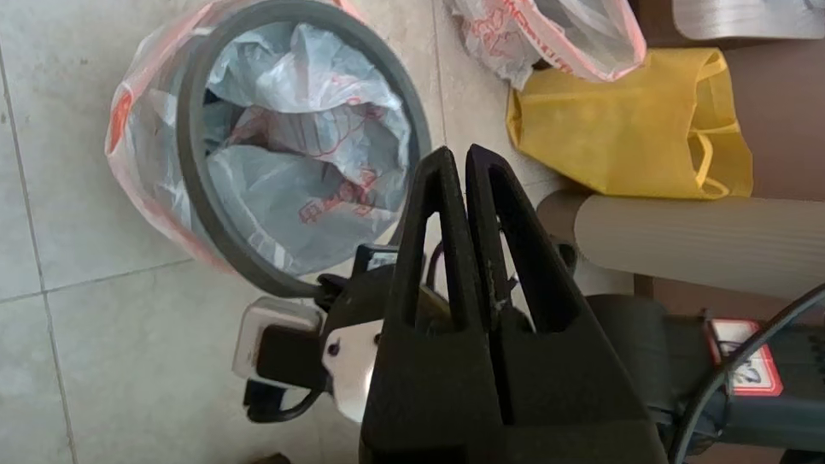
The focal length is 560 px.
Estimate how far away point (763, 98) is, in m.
1.053
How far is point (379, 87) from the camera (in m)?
0.551
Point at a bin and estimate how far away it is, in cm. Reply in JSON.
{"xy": [156, 131], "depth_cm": 42.7}
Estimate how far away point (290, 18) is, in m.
0.469
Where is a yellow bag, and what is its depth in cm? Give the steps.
Location: (619, 124)
Edges: (506, 124), (738, 124)
Apparent size = 738 - 506 = 232 px
Actual size ≈ 37.8 cm
Distance from the camera = focal length · actual size / apparent size = 560 · 37.8 / 232 = 91.2 cm
